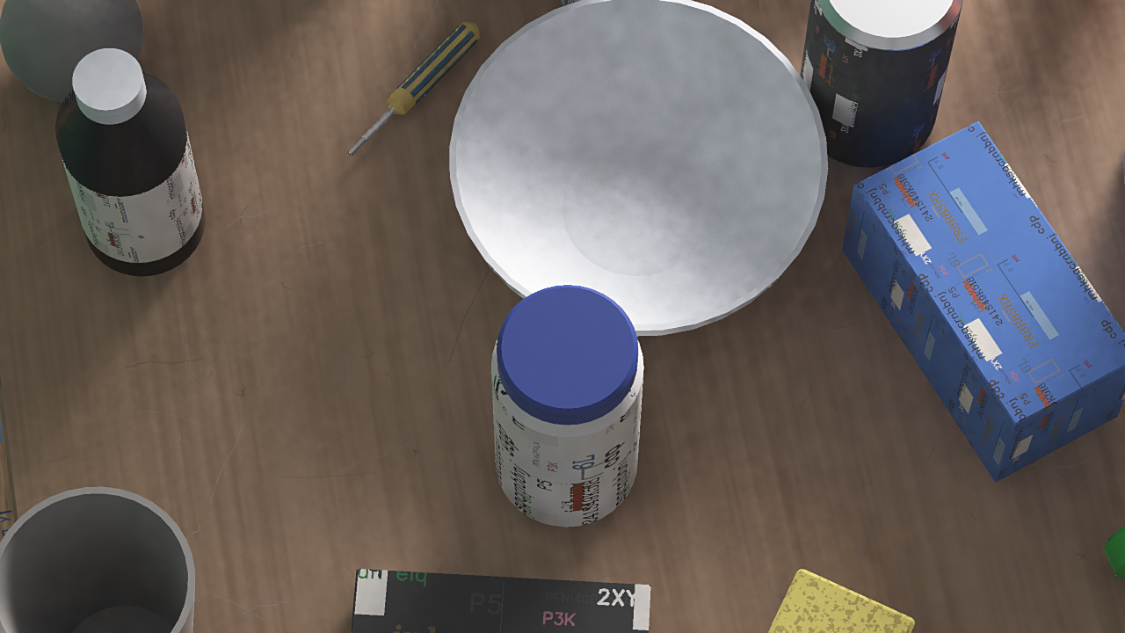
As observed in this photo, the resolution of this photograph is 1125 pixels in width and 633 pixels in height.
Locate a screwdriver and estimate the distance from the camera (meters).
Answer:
(426, 76), 1.532 meters

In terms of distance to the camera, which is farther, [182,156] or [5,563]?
[182,156]

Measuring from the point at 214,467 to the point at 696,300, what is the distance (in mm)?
231

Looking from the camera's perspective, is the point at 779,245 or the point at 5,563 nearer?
the point at 5,563

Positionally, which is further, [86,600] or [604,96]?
[604,96]

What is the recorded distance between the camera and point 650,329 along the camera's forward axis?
1429 millimetres

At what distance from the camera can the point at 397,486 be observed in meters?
1.459

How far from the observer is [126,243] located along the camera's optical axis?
1.470 metres

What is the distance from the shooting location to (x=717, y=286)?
4.873ft

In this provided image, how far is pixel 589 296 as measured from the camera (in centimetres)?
135.3

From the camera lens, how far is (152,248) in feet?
4.844

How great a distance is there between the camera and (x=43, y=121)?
1534mm

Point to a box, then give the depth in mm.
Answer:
(987,301), 1422 mm

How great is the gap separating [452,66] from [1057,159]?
0.946 feet

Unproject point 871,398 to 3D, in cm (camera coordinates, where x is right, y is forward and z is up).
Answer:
(14.0, 147.7, -3.7)

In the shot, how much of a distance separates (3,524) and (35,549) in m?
1.088

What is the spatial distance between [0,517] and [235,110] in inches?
37.89

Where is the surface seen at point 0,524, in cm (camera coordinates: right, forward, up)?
(-41.9, 242.6, -15.5)

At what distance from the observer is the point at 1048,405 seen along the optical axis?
140.2 cm
